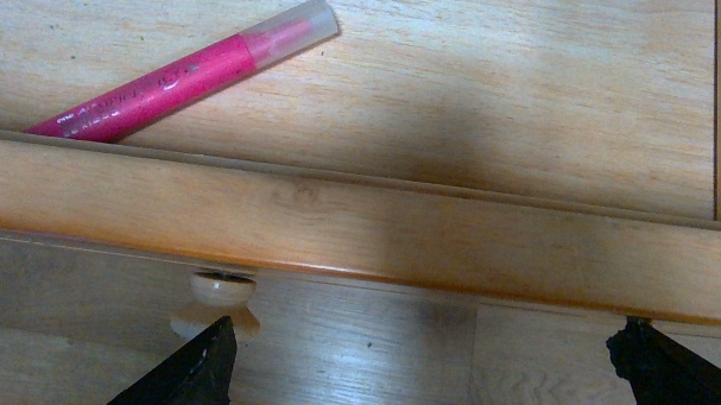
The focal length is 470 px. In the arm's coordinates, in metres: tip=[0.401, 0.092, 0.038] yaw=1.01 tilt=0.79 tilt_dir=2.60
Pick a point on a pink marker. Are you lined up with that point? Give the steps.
Pink marker: pixel (184, 76)
Where the gripper would land if it went straight down: (394, 347)
Gap right in the image ≈ -0.075 m
Gap up in the image ≈ 0.082 m
Image right, in the arm's axes = (cos(yaw), sin(yaw)) = (cos(1.01), sin(1.01)) = (0.532, 0.847)
Image up, in the arm's axes = (-sin(yaw), cos(yaw)) = (-0.847, 0.532)
Move = gap right * image right + gap up * image up = -0.075 * (0.532, 0.847) + 0.082 * (-0.847, 0.532) = (-0.109, -0.020) m
Target = tip + move = (0.401, 0.092) + (-0.109, -0.020) = (0.292, 0.072) m
Length of the move = sqrt((-0.109)^2 + (-0.020)^2) = 0.111 m
Lined up (within 0.02 m)? 0.111 >= 0.02, so no
